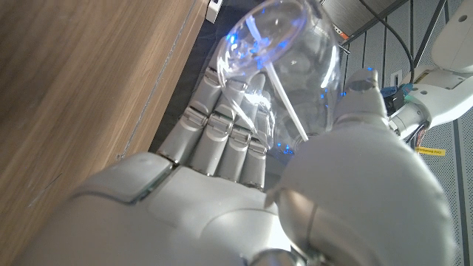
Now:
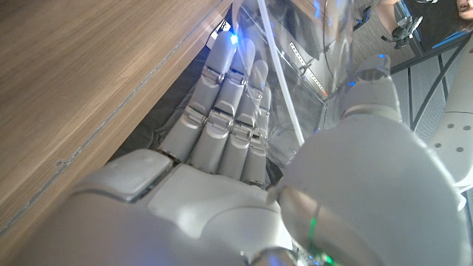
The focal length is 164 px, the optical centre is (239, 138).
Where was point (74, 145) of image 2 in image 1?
[124, 139]
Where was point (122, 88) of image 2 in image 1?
[147, 81]
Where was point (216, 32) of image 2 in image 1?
[213, 1]
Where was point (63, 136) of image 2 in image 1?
[116, 132]
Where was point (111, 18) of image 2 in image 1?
[131, 15]
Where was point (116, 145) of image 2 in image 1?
[151, 137]
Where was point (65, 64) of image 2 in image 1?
[109, 68]
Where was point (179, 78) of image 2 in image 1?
[189, 61]
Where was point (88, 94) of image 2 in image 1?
[126, 92]
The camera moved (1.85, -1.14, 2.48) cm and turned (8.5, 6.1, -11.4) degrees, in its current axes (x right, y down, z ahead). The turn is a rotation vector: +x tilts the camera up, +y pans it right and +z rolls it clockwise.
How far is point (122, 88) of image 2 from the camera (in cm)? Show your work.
Match in image 1: (147, 81)
Lens distortion: small
With the camera's turn undone = (147, 81) rotated by (-8.5, -6.1, 11.4) degrees = (139, 86)
Disparity in x = 139 - 122 = 17 px
Pixels from centre = 139 - 239 = -100 px
Depth = (focal length × move right - pixels from centre × move ahead) / disparity = (164 × 1.85 - (-100) × 2.48) / 17 = (303.4 - (-248)) / 17 = 551.4 / 17 = 32.4 cm
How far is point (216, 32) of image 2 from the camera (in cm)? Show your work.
Match in image 1: (213, 1)
Lens distortion: small, but non-square pixels can throw off triangulation
Depth by eye ≈ 83.5 cm
